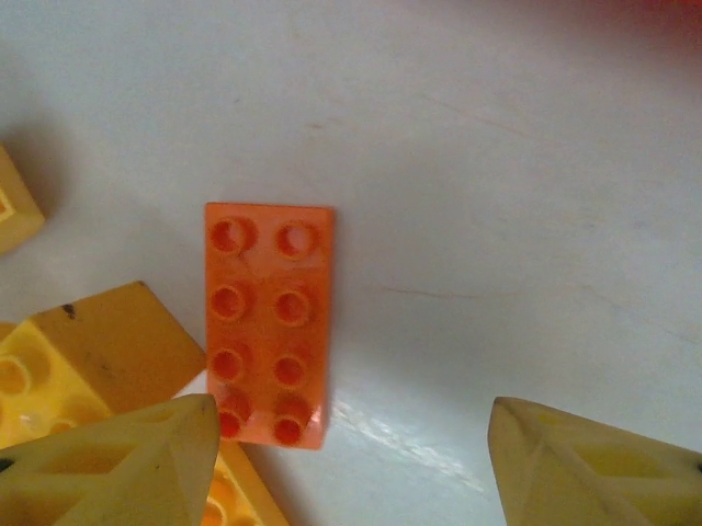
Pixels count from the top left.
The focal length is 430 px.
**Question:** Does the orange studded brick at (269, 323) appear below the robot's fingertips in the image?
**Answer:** no

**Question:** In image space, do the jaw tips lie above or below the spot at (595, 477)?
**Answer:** above

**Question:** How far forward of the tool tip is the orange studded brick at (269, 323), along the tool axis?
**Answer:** 0.020m

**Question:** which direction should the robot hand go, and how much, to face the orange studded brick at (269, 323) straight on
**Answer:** left by 0.021m, up by 0.010m

